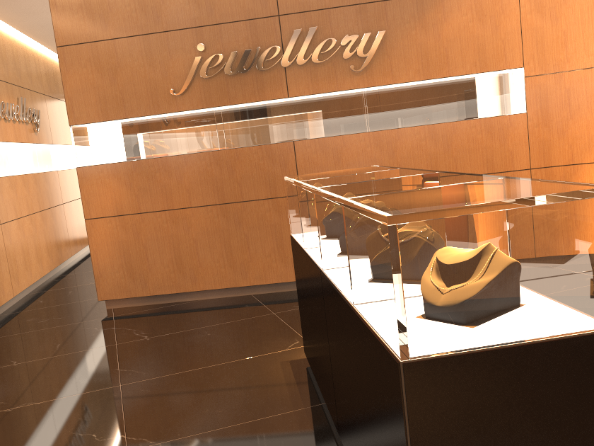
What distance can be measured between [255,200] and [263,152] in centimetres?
47

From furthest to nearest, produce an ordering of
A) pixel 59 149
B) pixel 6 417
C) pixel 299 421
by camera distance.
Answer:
1. pixel 59 149
2. pixel 6 417
3. pixel 299 421

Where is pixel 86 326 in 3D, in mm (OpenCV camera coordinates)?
(-1941, 949, 5740)

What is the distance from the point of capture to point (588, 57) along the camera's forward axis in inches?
219

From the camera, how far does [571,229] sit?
1610 mm

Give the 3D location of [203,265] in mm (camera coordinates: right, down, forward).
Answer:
(-921, 414, 6145)

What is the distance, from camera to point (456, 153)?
5.85 metres

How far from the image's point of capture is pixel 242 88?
19.3 ft

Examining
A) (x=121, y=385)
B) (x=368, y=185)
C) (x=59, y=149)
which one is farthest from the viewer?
(x=59, y=149)

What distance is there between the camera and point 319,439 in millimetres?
3028

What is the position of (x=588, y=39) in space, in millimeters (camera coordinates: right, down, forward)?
(2549, -1603, 5547)

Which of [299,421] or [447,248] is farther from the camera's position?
[299,421]

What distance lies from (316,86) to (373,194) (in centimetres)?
388

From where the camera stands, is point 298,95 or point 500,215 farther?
point 298,95

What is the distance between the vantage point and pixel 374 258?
1.74 m

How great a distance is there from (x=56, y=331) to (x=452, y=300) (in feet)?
16.0

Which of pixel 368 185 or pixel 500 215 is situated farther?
pixel 368 185

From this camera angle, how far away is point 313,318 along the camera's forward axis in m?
3.35

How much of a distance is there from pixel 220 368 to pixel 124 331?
1.56m

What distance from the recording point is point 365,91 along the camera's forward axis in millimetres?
5830

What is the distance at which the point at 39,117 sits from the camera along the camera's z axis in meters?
8.82

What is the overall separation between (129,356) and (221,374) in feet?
3.24

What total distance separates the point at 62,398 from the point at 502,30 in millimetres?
4712
